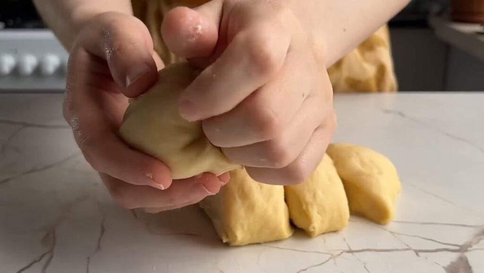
- The dough log at (248, 211) — how wide is it in reality?
A) 91 millimetres
B) 58 millimetres
- B) 58 millimetres
- What's the straight distance from the dough log at (248, 211) over to the dough on hand at (171, 129)?
A) 33 millimetres
B) 60 millimetres
C) 110 millimetres
- C) 110 millimetres
- What would you say the width of the dough on hand at (171, 129) is?
A) 25 millimetres
B) 52 millimetres
C) 12 millimetres
D) 110 millimetres
- B) 52 millimetres
